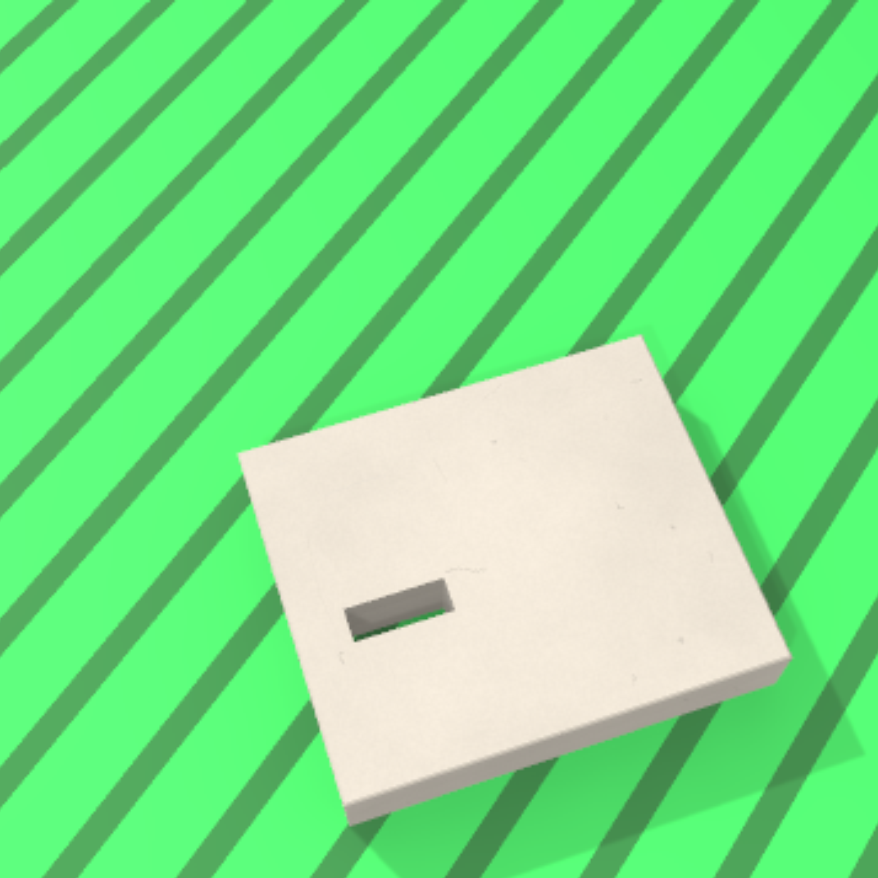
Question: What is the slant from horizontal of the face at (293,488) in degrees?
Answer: 0°.

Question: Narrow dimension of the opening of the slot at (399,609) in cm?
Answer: 0.7 cm.

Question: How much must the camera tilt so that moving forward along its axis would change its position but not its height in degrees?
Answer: 63°.

